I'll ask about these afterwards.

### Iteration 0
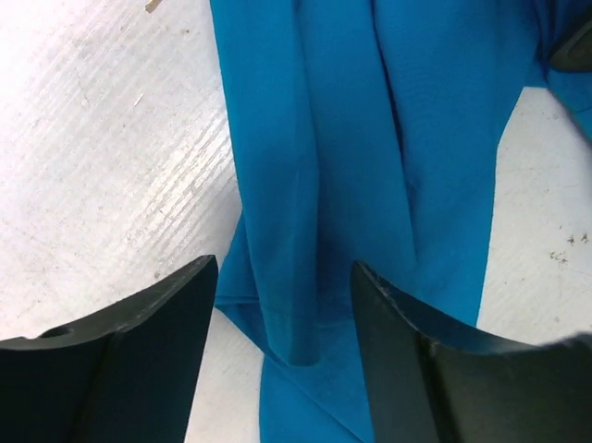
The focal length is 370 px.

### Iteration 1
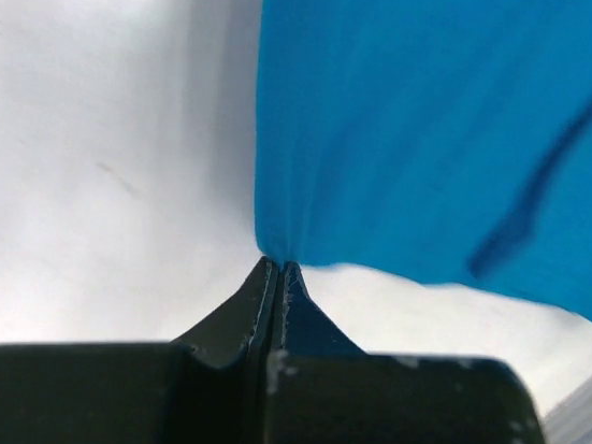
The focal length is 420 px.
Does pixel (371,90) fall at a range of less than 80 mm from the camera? no
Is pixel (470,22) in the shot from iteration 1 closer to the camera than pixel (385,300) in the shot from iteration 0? no
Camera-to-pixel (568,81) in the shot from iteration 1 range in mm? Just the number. 188
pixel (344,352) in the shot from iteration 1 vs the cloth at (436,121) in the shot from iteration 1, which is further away cloth at (436,121) in the shot from iteration 1
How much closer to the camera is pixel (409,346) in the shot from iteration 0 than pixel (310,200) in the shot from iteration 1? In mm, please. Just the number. 120
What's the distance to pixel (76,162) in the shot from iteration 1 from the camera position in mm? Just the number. 170
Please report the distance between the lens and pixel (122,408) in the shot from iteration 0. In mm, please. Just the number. 73
